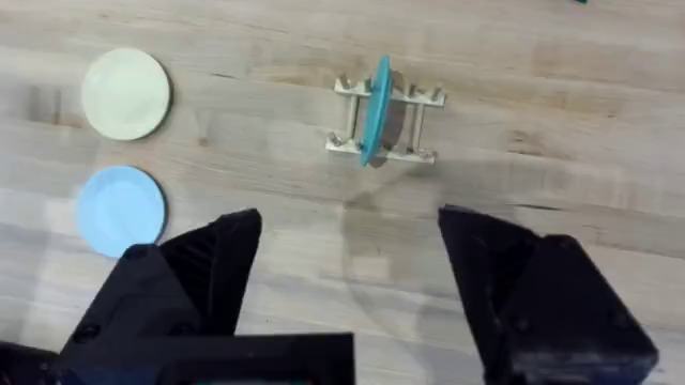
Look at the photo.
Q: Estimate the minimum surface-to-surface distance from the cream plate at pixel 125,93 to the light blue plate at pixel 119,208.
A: 1.3 inches
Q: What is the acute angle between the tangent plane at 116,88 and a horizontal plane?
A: 0°
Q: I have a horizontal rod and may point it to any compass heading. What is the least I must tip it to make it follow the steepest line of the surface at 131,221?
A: 2°
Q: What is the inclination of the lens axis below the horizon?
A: 84°
